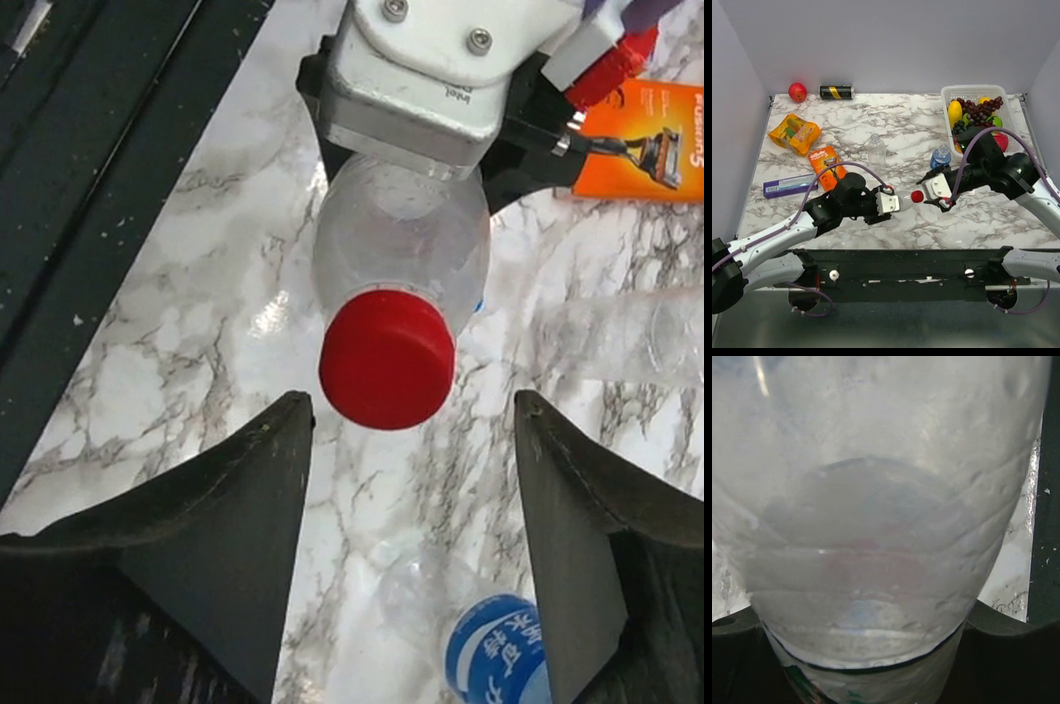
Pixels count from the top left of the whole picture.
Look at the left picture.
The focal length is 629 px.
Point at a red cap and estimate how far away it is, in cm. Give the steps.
Pixel: (386, 356)
Edge pixels: (376, 429), (400, 291)
Size in the image = sqrt((400 - 376)^2 + (429 - 291)^2) = 140 px
Real size: about 3.3 cm
Distance = focal length * real size / size in the image = 629 * 3.3 / 140 = 14.8 cm
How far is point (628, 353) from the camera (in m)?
0.404
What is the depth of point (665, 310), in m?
0.380
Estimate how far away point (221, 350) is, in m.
0.388
